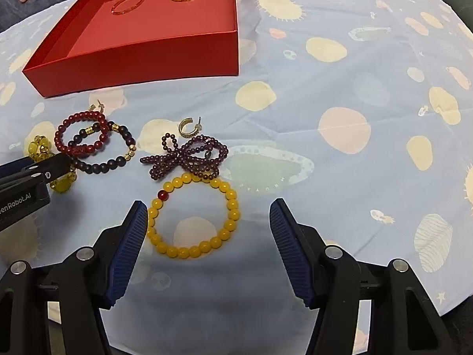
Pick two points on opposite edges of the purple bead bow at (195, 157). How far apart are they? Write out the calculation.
Actual span: about 6.1 cm
Edges: (144, 156), (226, 158)
Span in pixels = sqrt((226 - 144)^2 + (158 - 156)^2) = 82 px
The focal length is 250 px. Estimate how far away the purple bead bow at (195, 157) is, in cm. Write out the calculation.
Distance from the camera = focal length * actual span / span in pixels = 250 * 6.1 / 82 = 18.6 cm
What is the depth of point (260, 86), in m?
0.209
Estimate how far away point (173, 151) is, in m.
0.183
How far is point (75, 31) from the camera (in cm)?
30.3
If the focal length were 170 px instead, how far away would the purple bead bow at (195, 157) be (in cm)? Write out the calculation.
Distance from the camera = focal length * actual span / span in pixels = 170 * 6.1 / 82 = 12.6 cm
